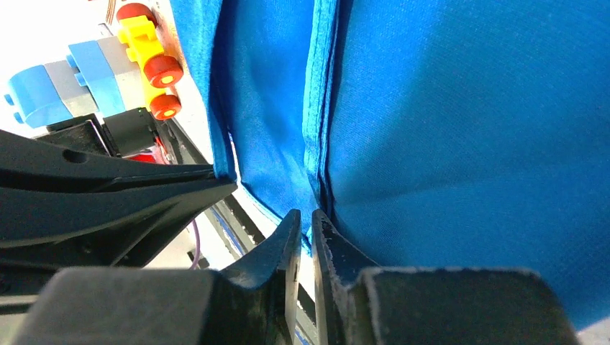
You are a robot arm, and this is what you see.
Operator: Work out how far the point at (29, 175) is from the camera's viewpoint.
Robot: about 11.7 cm
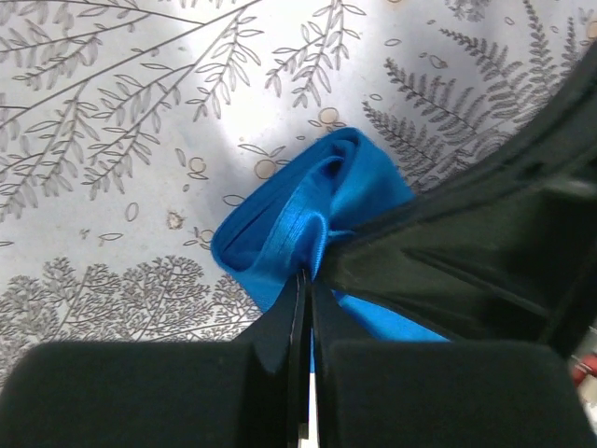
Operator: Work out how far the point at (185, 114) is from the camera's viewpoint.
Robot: about 15.1 cm
